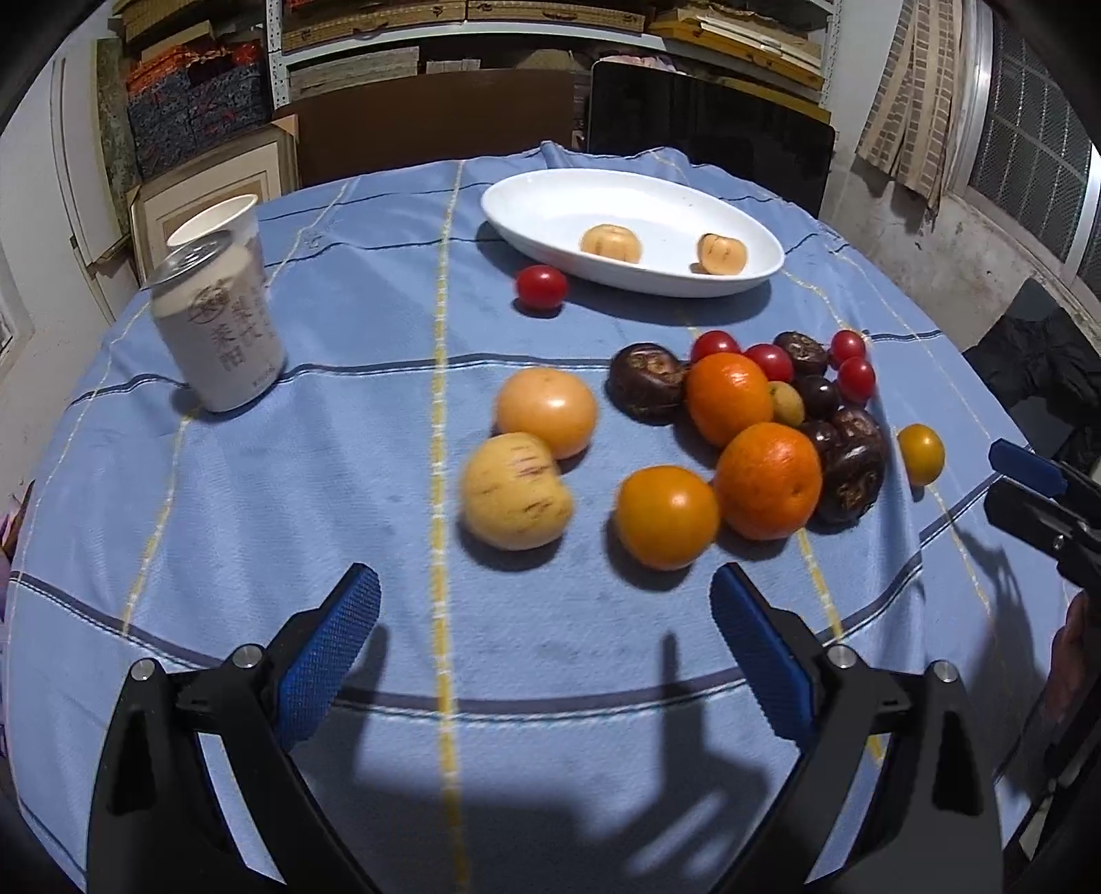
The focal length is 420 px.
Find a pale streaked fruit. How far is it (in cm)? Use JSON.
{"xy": [516, 491], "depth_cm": 13.4}
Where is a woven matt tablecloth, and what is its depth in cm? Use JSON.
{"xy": [276, 482], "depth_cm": 16.8}
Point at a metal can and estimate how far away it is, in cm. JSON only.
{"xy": [216, 324], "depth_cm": 15.3}
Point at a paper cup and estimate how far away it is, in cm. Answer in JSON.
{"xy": [220, 214], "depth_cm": 19.6}
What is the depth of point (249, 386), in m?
0.19
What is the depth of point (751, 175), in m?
1.10
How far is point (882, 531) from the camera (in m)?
0.16
